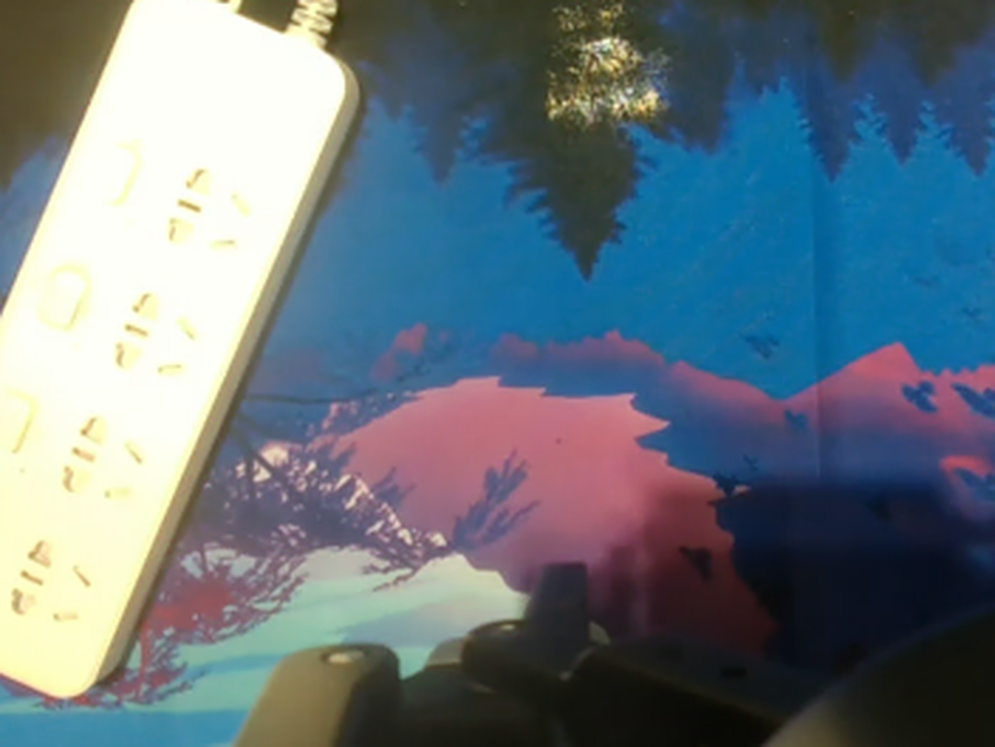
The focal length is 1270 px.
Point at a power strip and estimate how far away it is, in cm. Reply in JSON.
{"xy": [179, 210], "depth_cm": 39.8}
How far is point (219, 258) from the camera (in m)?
0.40
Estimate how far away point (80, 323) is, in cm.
40.0
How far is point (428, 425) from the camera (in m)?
0.43
